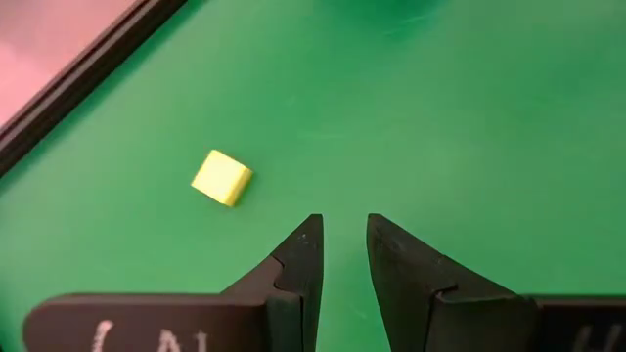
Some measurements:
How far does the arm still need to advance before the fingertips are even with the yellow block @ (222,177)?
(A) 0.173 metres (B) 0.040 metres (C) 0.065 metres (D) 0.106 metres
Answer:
D
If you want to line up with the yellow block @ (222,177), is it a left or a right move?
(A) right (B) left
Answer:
B
